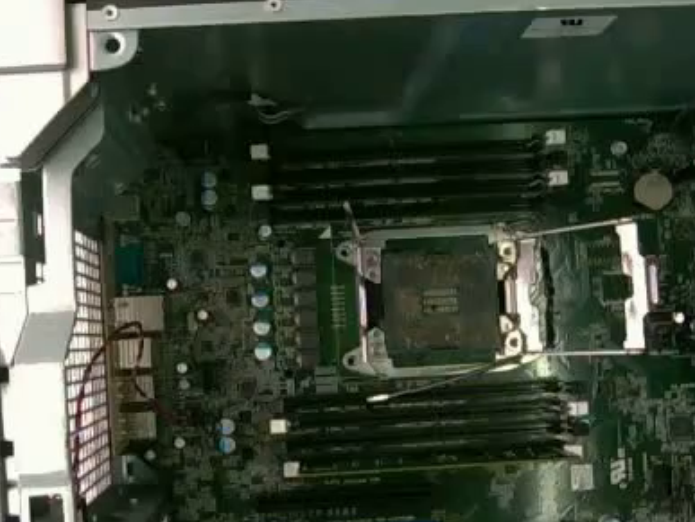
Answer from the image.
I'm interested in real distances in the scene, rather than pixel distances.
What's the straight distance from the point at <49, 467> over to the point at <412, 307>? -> ~20.8 cm
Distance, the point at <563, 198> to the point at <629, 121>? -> ~5.6 cm
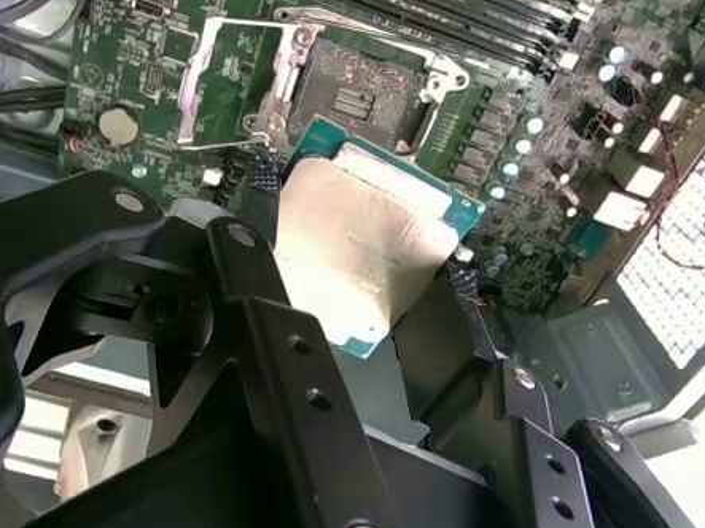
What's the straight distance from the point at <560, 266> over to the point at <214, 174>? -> ~20.7 cm
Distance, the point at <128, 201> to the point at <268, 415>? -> ~4.9 cm
